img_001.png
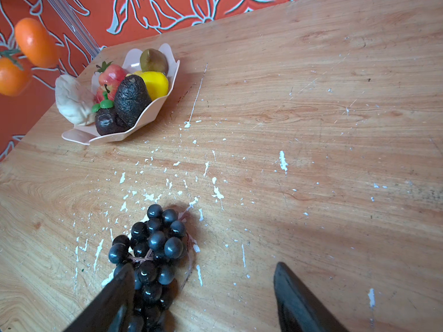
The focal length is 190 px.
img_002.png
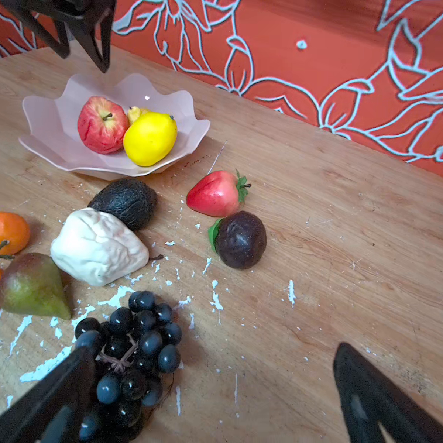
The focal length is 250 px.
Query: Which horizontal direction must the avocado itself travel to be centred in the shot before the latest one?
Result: Right
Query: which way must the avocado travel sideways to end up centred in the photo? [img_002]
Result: Right
